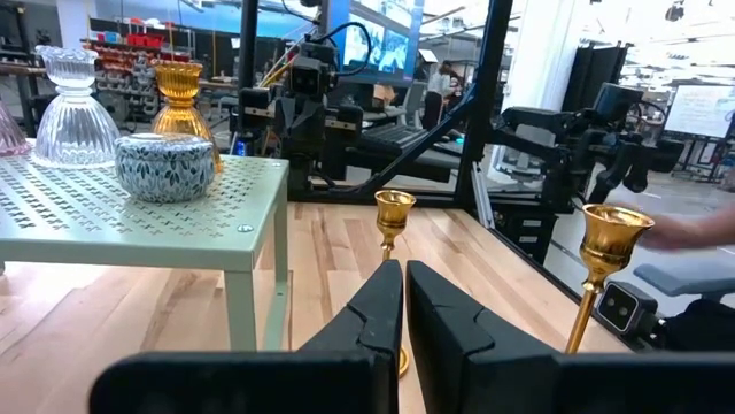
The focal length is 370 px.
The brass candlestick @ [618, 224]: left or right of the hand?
Easy: right.
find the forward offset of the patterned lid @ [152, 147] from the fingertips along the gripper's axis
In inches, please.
Roughly 5.6 inches ahead of the tips.
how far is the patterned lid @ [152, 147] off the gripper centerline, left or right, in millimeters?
Roughly 154 millimeters left.
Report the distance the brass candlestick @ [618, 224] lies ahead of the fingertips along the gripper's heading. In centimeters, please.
7.1 centimeters more.
